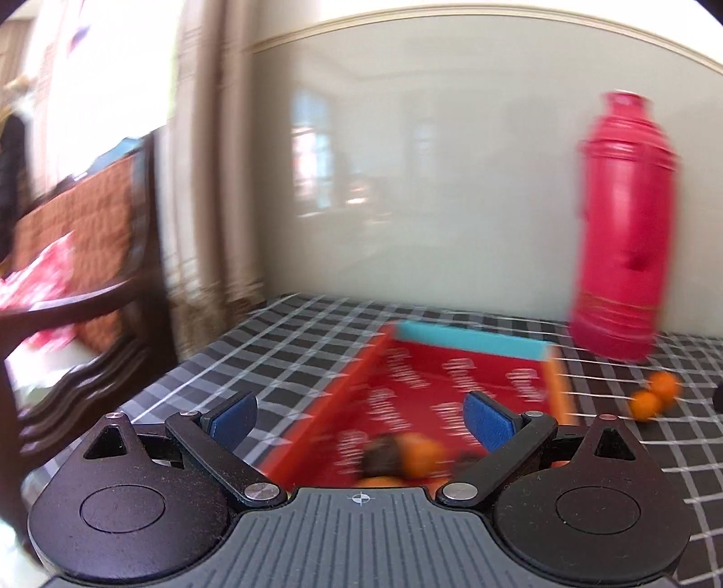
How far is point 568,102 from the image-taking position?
1.265 ft

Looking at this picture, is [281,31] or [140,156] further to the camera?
[140,156]

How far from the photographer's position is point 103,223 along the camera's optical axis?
62.1 centimetres

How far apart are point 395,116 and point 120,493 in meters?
0.59

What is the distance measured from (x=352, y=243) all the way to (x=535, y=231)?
31.9 cm

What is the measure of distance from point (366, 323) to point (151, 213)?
1.689 feet

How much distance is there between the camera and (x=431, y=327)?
335 millimetres

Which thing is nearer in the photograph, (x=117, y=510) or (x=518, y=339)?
(x=117, y=510)

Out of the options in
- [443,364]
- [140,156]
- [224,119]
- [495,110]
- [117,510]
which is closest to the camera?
[117,510]

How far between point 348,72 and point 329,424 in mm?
578

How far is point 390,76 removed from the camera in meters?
0.48

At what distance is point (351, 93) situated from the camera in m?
0.51

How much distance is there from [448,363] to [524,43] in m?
0.53

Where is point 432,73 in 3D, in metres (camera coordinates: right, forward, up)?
(0.120, 0.452, 0.397)

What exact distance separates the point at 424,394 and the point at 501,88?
48.0cm

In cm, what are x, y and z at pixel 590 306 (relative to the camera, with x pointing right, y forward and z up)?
(30.7, 37.5, 0.6)

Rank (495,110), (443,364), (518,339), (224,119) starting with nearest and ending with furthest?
1. (518,339)
2. (443,364)
3. (495,110)
4. (224,119)

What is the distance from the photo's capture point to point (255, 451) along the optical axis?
0.24 meters

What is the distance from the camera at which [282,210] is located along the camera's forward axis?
0.63 metres

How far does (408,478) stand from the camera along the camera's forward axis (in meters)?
0.20

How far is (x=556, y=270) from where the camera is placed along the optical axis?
48.2cm

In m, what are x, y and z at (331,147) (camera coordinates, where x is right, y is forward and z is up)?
(-0.052, 0.556, 0.295)

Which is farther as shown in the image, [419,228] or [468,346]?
[419,228]
